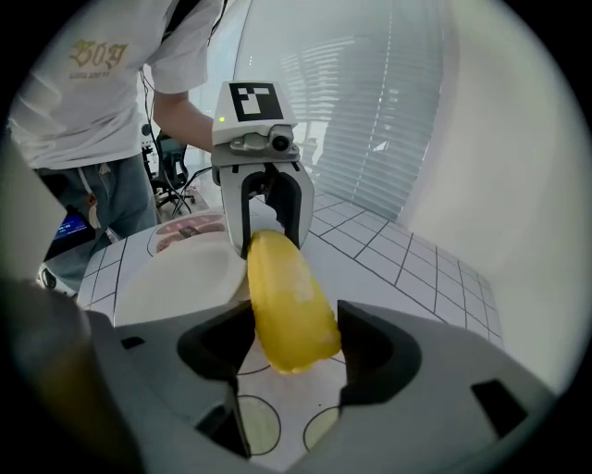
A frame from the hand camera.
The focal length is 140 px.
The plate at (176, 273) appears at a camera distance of 5.4 in.
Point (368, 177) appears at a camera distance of 13.8 in.
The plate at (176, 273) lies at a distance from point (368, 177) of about 18.1 in.
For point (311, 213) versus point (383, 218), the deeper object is point (383, 218).
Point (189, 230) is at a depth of 8.4 in.
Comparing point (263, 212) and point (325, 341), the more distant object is point (263, 212).
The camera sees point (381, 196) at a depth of 13.4 in.
